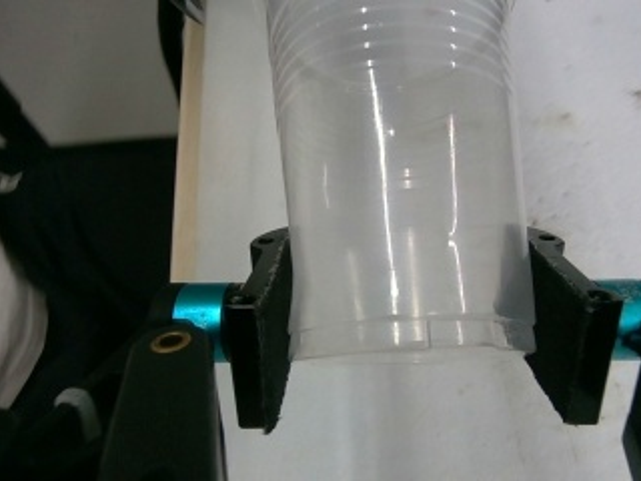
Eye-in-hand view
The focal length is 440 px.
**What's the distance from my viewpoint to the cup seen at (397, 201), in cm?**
8 cm.

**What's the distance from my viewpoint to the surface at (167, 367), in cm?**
6 cm.

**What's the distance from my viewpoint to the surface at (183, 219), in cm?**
23 cm.

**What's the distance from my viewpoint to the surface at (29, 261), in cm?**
36 cm.

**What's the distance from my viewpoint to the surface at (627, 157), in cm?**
23 cm.

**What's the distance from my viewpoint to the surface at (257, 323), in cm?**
8 cm.

